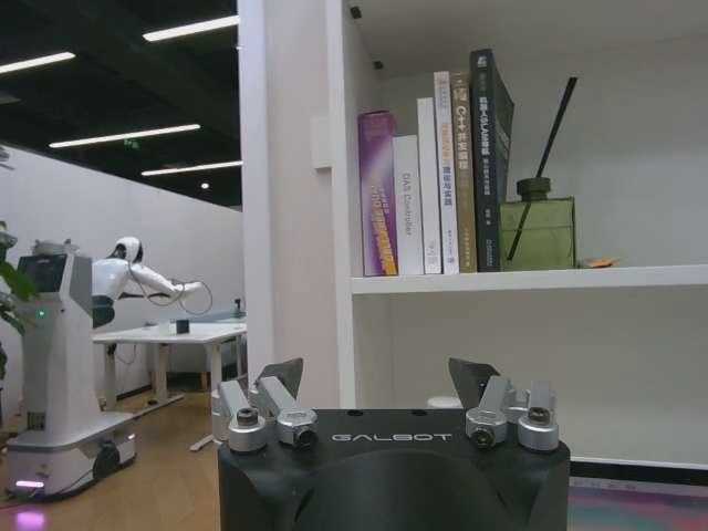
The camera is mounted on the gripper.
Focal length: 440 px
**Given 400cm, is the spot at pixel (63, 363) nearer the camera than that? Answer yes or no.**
Yes

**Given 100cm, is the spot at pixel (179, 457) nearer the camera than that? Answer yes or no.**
No

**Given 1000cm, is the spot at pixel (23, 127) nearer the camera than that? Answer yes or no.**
Yes

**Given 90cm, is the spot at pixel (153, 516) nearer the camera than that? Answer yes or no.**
No

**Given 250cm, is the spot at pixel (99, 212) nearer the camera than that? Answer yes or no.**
No

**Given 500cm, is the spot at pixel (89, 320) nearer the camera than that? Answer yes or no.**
Yes

